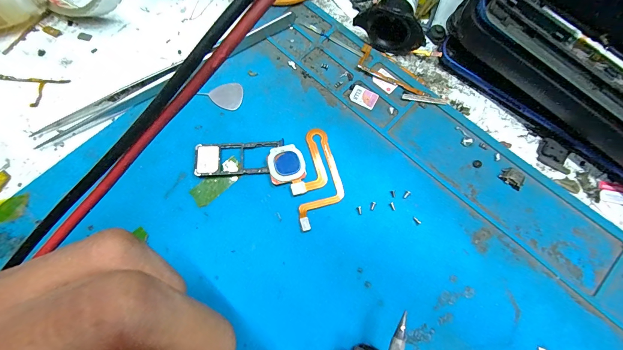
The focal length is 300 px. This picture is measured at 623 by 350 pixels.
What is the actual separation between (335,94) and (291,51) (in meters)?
0.033

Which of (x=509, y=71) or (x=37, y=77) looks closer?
(x=509, y=71)

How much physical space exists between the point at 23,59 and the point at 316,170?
0.521 feet

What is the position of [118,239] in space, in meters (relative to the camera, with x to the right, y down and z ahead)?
(-0.045, 0.015, 0.069)

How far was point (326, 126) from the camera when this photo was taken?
0.452 ft

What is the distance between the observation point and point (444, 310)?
0.372ft

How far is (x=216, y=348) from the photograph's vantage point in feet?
0.212

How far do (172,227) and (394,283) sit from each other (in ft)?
0.304

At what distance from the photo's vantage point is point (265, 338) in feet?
0.360

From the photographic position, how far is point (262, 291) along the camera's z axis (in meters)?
0.115

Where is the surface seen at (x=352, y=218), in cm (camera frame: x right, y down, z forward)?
(1.7, 1.8, 12.4)

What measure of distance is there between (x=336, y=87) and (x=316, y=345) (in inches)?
4.36

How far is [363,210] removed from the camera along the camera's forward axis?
0.124 m

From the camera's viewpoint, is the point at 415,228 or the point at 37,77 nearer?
the point at 415,228

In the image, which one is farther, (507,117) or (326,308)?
(507,117)

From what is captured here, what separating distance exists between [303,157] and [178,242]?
6.2cm

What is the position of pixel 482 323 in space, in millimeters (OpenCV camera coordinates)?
(64, 56, 112)

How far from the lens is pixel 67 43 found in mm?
152

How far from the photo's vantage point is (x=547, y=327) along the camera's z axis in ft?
0.365

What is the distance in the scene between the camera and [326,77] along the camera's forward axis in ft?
0.476

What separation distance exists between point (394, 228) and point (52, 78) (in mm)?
177
